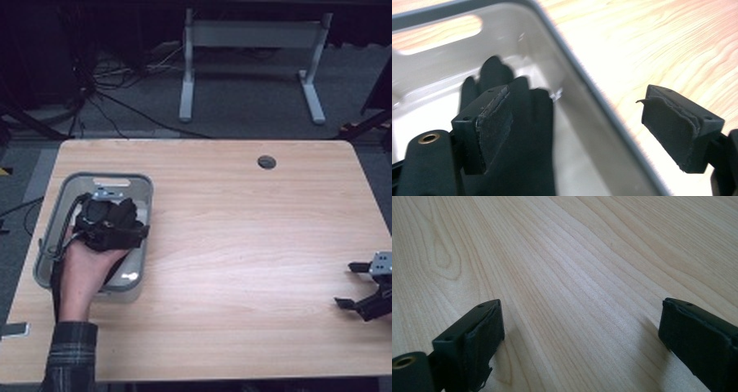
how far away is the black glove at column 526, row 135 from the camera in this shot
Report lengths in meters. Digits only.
0.200
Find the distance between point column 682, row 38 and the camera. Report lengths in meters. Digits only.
0.297
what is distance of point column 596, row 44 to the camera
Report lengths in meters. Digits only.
0.271
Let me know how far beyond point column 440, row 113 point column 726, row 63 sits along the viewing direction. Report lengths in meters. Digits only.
0.080
